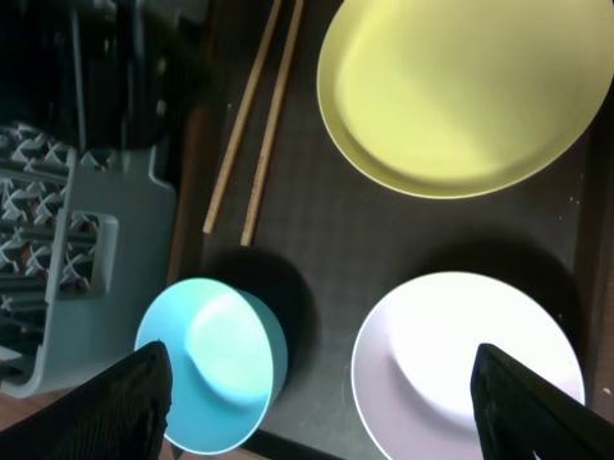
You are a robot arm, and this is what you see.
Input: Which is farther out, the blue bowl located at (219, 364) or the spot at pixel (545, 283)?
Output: The blue bowl located at (219, 364), I'd say.
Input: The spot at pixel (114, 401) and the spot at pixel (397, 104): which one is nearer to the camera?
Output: Looks like the spot at pixel (114, 401).
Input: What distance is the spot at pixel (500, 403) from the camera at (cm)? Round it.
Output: Estimated at 8 centimetres.
